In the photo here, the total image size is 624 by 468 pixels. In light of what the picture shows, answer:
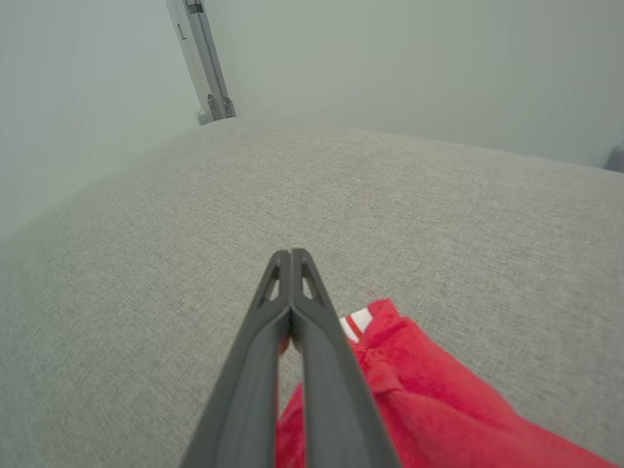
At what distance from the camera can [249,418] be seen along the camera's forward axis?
5.5cm

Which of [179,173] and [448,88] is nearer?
[179,173]

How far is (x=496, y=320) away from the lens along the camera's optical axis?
0.599 ft

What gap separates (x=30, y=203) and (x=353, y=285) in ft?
2.381

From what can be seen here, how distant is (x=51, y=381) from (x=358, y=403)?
0.239m

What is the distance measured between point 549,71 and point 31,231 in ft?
2.596

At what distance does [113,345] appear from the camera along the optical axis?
0.670 ft

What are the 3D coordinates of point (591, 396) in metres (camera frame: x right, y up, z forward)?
(0.125, -0.072, 0.150)

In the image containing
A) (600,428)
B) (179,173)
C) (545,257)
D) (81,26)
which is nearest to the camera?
(600,428)

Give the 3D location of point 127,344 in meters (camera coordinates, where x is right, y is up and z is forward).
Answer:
(-0.124, -0.075, 0.202)

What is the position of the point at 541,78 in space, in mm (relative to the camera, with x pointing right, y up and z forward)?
(382, 260, 559)

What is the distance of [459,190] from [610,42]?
1.482ft

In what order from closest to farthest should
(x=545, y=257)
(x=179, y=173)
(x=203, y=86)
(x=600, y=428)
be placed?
(x=600, y=428) < (x=545, y=257) < (x=179, y=173) < (x=203, y=86)

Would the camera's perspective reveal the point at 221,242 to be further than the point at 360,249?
Yes

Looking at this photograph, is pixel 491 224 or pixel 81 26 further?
pixel 81 26

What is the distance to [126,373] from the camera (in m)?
0.189

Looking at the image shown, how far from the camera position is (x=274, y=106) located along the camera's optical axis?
935mm

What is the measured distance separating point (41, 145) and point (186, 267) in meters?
0.610

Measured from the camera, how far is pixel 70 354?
0.205 metres

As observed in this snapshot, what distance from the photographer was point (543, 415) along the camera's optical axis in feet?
0.481

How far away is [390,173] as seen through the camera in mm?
306

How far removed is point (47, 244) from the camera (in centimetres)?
30.7

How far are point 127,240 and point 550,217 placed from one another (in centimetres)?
34.5
